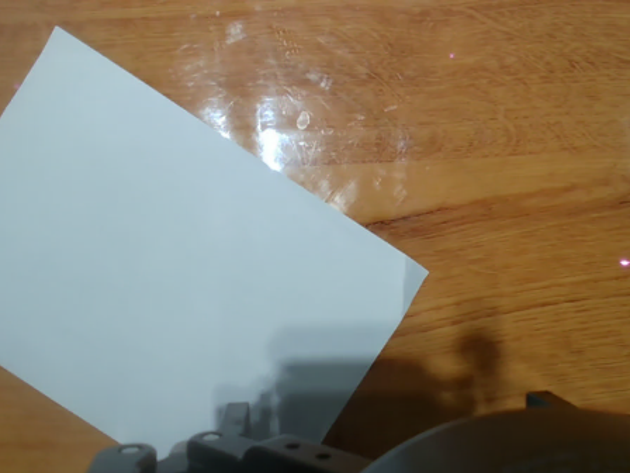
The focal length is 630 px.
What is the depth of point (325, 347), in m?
0.429
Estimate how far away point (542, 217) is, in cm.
42.6
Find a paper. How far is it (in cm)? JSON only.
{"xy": [144, 272], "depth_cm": 42.8}
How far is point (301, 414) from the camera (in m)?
0.431
